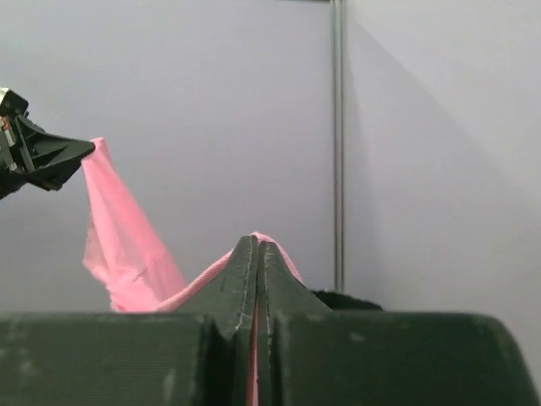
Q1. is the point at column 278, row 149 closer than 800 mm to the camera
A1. no

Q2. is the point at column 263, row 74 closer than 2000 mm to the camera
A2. yes

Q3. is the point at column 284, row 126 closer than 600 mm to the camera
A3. no

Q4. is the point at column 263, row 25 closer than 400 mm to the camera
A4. no

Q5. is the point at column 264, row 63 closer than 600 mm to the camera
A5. no

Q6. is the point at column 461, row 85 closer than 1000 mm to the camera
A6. yes

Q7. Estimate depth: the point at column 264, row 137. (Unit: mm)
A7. That's 1080 mm.

